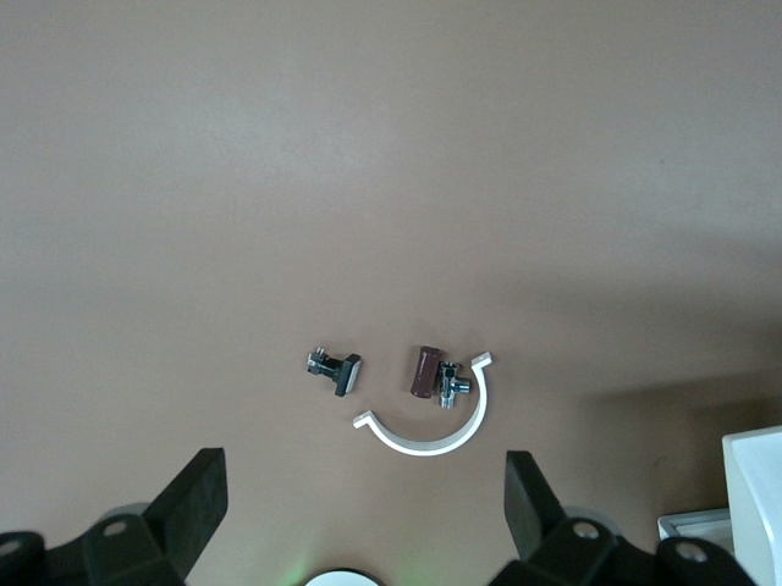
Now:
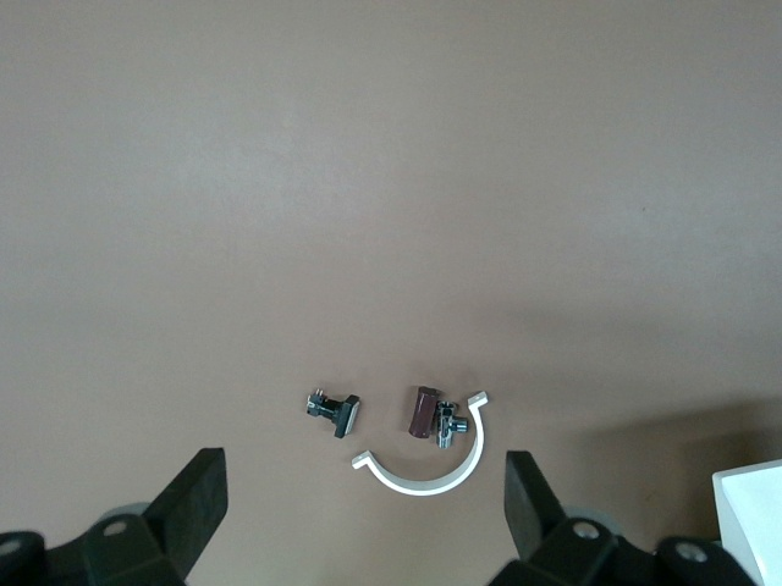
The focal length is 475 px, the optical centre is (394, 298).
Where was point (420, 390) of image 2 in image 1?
[423, 349]
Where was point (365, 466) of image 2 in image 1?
[367, 426]
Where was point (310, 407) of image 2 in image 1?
[311, 365]
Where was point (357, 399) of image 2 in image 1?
[358, 358]
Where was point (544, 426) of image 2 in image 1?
[549, 388]
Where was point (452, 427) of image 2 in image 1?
[455, 388]
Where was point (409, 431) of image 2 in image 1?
[411, 391]
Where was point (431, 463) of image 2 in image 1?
[433, 423]
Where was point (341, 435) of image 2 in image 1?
[342, 394]
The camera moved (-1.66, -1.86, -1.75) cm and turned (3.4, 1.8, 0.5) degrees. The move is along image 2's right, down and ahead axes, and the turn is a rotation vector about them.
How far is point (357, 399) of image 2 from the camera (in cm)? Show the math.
In image 1: (358, 358)
Lens distortion: small
Corrected for the turn = (358, 358) rotated by (-3.4, -1.8, -0.5) degrees = (343, 387)
Disparity in x = 343 - 357 = -14 px
Pixels from centre = 343 - 394 = -51 px
Depth = (focal length * move right - pixels from centre * move ahead) / disparity = (475 * (-1.66) - (-51) * (-1.75)) / (-14) = (-788.5 - 89.25) / (-14) = -877.75 / (-14) = 62.7 cm
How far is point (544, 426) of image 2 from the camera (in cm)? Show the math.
In image 1: (549, 388)
Lens distortion: small
Corrected for the turn = (549, 388) rotated by (-3.4, -1.8, -0.5) degrees = (535, 415)
Disparity in y = 415 - 426 = -11 px
Pixels from centre = 415 - 298 = 117 px
Depth = (focal length * move down - pixels from centre * move ahead) / disparity = (475 * (-1.86) - 117 * (-1.75)) / (-11) = (-883.5 - (-204.75)) / (-11) = -678.75 / (-11) = 61.7 cm
